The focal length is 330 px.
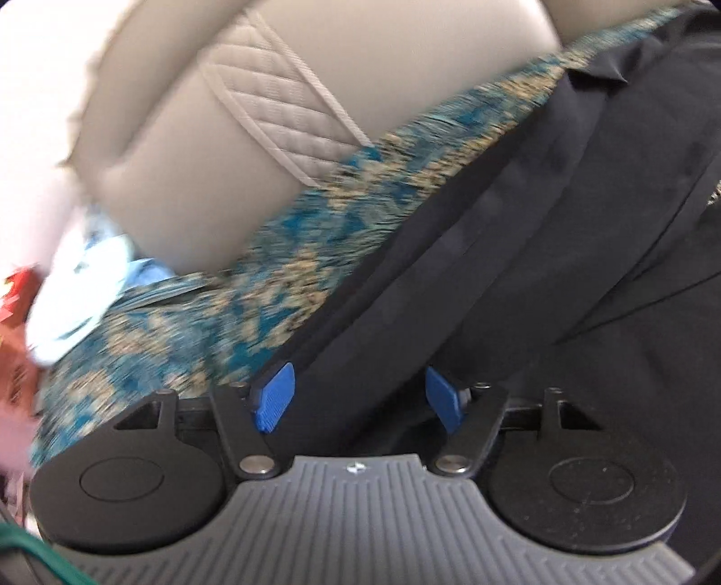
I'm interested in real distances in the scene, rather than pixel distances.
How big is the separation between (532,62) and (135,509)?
0.432 meters

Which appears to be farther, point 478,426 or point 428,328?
point 428,328

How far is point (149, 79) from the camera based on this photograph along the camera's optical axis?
1.016 feet

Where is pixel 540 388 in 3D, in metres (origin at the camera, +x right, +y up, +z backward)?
(0.077, -0.044, -0.122)

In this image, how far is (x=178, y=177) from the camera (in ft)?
1.207

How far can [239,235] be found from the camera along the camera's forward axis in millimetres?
415

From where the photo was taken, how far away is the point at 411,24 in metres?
0.259

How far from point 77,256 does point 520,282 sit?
716mm

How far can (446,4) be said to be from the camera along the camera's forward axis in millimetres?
243

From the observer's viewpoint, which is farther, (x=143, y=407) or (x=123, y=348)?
(x=123, y=348)

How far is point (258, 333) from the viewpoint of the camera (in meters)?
0.304

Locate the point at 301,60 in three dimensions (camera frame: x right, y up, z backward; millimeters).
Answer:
(-56, 227, -281)

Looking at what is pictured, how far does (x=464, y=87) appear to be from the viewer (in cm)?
30.1

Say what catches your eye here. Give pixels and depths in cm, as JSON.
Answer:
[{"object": "black pants", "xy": [563, 251], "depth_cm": 13.4}, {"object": "teal paisley spread", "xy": [280, 279], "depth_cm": 32.9}]

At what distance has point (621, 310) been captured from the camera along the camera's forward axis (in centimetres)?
11.0

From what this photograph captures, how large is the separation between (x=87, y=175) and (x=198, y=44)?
0.290m

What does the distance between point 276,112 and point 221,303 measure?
239 mm

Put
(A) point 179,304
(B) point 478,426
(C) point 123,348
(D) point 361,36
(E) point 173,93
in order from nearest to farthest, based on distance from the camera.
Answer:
(B) point 478,426 → (D) point 361,36 → (E) point 173,93 → (C) point 123,348 → (A) point 179,304
